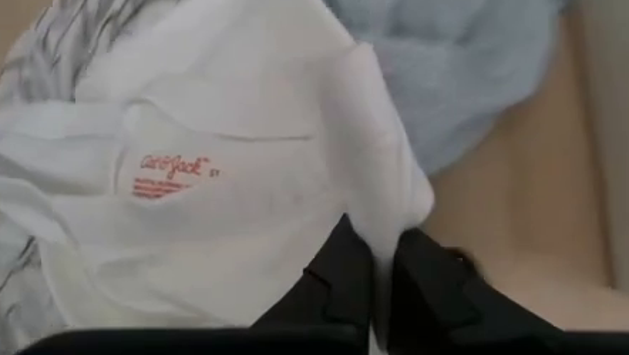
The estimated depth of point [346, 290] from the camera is 69 millimeters.
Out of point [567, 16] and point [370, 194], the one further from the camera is point [567, 16].
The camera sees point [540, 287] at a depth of 291 millimeters.
